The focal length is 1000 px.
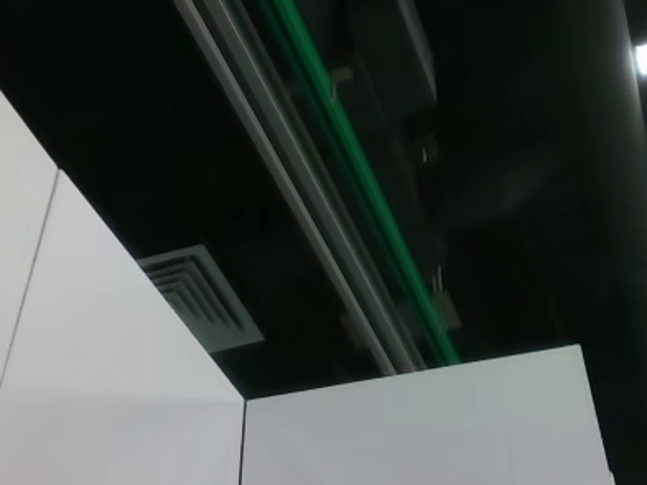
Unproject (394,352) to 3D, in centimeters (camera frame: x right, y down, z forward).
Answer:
(22.2, 34.7, 313.6)

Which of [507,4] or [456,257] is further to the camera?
[456,257]

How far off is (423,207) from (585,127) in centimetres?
51.9

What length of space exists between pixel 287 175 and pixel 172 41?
428 millimetres

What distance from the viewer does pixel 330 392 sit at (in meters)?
1.137

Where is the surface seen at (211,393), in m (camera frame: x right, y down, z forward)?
(-0.120, 0.163, 1.085)

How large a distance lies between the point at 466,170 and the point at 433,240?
235 millimetres

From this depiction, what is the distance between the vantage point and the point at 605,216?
3.092m

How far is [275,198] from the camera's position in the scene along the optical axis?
109.18 inches

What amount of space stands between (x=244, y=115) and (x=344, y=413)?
4.484 feet

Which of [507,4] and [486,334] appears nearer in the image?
[507,4]

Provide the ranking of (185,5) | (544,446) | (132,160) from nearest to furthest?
1. (544,446)
2. (185,5)
3. (132,160)

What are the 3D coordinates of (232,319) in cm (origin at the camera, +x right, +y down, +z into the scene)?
(-28.5, 24.5, 318.2)

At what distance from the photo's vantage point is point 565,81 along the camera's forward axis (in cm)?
270.4

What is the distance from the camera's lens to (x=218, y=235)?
289.0 cm

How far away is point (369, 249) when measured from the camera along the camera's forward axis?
289.7cm

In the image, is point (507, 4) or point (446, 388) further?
point (507, 4)

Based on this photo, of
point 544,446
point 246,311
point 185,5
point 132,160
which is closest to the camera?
point 544,446

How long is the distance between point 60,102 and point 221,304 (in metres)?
0.881

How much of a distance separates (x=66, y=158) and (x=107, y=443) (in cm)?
188.5

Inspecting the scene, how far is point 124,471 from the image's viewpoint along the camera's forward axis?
0.884m

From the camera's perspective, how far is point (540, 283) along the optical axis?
3315 millimetres

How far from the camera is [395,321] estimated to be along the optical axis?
307.2 centimetres
